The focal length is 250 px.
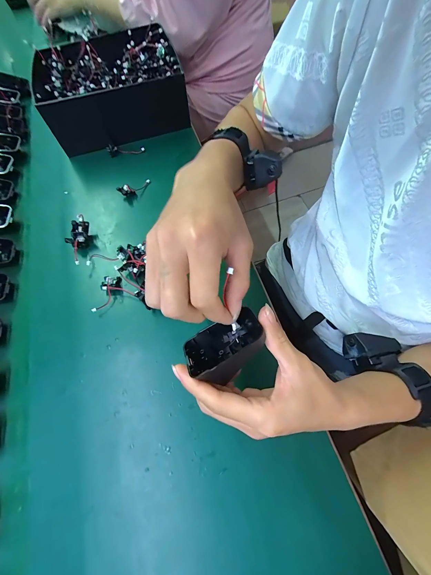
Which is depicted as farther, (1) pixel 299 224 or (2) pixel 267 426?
(1) pixel 299 224

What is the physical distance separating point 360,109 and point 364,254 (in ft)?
0.500

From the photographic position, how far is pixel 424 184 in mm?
192

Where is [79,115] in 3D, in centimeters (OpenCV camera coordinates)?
(-21.9, -27.5, 39.5)

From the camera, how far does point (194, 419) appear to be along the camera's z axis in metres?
0.261

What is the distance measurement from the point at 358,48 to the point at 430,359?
1.056 feet

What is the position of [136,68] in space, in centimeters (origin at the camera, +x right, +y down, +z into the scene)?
(-13.8, -38.1, 43.0)

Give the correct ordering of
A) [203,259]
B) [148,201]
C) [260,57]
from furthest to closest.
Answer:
[260,57], [148,201], [203,259]

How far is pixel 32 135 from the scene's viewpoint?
20.10 inches

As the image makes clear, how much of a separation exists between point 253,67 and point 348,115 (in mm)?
718

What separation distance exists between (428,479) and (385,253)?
22.9cm

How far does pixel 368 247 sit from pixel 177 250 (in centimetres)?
23.8

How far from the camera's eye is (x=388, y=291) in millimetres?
276

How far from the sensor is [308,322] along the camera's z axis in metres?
0.355

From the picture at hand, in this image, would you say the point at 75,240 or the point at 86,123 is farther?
the point at 86,123

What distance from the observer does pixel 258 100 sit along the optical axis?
288 mm

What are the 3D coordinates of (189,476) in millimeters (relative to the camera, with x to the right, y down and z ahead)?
(-25, 185, 242)

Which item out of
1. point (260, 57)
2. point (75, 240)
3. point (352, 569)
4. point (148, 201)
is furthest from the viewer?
point (260, 57)

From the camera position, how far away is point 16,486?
9.90 inches

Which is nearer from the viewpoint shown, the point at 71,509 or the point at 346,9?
the point at 346,9

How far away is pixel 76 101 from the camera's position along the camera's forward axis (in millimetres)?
377

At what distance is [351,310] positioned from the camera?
34.0 cm

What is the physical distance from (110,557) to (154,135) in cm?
57.4
